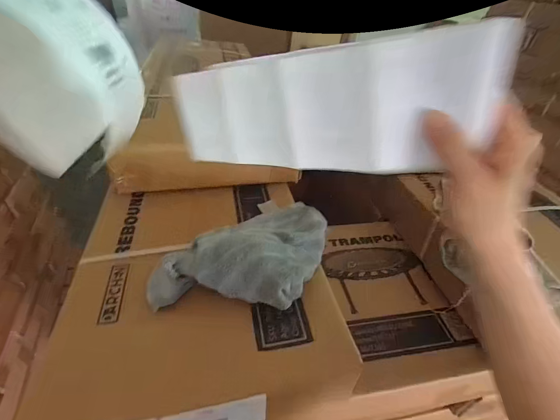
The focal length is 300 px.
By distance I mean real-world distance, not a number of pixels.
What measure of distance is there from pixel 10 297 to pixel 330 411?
135.8 centimetres

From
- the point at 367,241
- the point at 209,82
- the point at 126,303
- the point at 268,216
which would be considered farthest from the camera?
the point at 367,241

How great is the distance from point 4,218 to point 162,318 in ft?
4.141

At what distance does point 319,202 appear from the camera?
867mm

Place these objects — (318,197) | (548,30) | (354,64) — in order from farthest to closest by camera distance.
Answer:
(548,30) > (318,197) > (354,64)

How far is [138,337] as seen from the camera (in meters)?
0.329

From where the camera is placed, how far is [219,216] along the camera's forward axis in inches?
19.29

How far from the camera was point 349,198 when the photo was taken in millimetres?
800

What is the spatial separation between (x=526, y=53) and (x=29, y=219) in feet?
8.069

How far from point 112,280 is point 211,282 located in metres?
0.138

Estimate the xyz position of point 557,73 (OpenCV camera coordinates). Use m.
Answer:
(1.248, -0.614, 1.329)

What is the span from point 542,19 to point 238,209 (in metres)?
1.761

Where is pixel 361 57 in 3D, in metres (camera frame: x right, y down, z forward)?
(0.062, -0.116, 0.226)

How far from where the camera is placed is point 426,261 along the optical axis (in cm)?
55.4

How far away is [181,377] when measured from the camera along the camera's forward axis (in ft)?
1.097

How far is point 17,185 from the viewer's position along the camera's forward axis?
124.5 cm

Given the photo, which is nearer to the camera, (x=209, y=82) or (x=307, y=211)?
(x=209, y=82)

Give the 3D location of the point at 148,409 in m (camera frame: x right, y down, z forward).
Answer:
(-0.139, 0.211, 0.313)

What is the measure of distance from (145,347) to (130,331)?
24 mm

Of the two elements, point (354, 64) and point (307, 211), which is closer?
point (354, 64)

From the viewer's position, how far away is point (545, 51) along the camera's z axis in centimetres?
136.4

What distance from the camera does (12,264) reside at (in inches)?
48.80

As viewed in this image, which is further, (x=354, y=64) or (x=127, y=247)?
(x=127, y=247)
